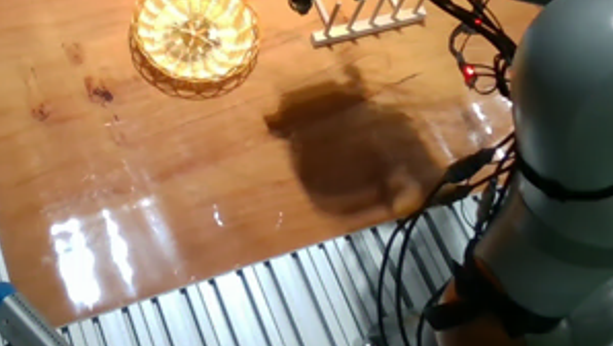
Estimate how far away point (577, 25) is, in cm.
71.5
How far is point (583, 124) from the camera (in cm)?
72.3
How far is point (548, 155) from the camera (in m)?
0.774
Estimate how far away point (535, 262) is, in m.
0.887
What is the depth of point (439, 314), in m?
0.990
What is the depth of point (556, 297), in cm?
89.0
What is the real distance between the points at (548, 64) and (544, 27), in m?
0.032
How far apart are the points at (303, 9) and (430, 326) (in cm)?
49.8
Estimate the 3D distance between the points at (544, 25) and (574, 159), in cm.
11.3
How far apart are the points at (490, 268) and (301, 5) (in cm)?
50.5
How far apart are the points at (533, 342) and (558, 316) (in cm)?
4.0
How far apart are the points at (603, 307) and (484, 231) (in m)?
0.160
